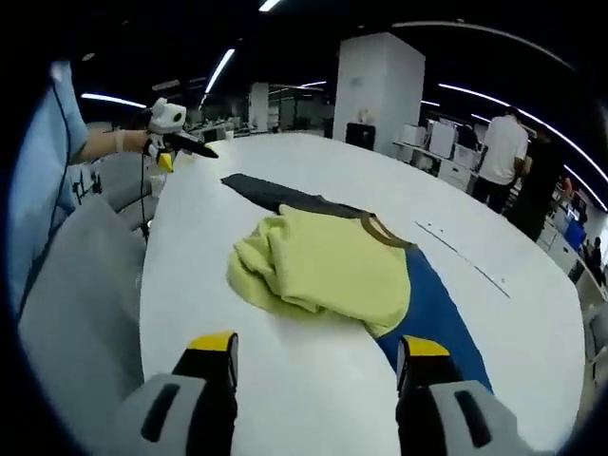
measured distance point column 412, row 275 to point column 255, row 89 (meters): 6.06
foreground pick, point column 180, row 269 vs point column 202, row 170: point column 180, row 269
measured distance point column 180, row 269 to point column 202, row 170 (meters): 0.58
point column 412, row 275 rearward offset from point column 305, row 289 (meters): 0.08
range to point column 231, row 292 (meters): 0.24
